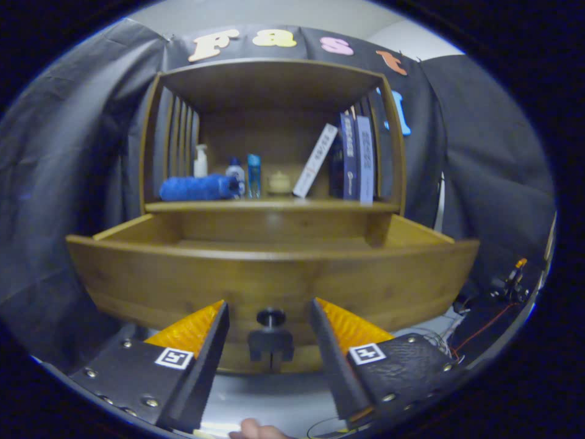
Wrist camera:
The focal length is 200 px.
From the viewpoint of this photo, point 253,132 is 68.3 cm away.
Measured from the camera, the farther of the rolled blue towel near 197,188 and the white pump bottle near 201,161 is the white pump bottle.
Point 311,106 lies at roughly 62.5 cm from the camera.
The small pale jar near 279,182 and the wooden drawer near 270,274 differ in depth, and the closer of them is the wooden drawer.
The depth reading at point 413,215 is 84.3 cm.
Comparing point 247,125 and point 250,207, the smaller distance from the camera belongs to point 250,207.
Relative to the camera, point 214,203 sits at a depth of 37.8 cm.
